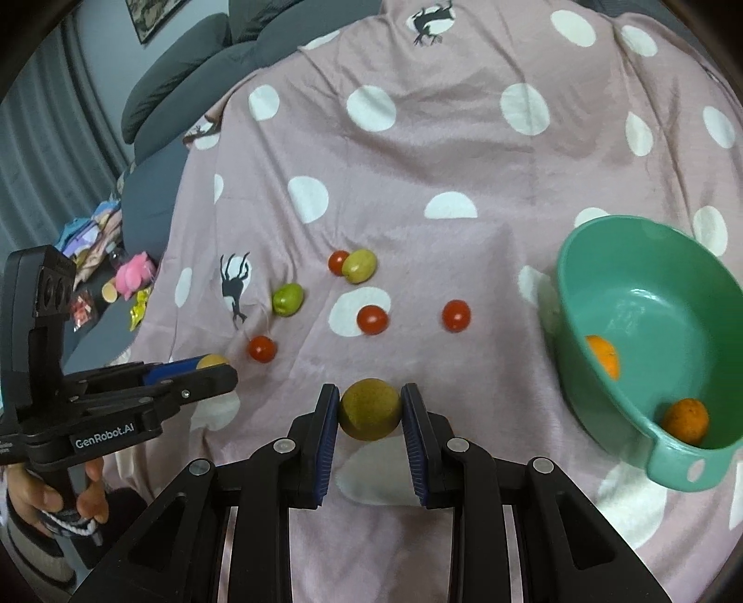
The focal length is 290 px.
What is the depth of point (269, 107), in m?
0.338
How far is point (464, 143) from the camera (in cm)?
29.8
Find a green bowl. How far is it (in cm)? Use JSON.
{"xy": [604, 390], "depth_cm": 9.7}
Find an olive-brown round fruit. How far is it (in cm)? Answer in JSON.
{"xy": [370, 408], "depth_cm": 10.4}
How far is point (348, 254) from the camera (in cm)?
34.3
